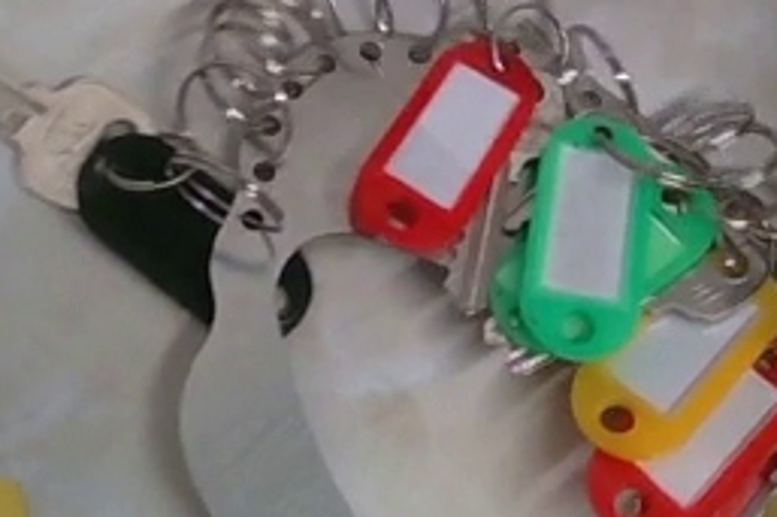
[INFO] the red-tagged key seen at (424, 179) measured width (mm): 21
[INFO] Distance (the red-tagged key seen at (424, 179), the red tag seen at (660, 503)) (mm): 70
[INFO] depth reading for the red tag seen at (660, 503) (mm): 203
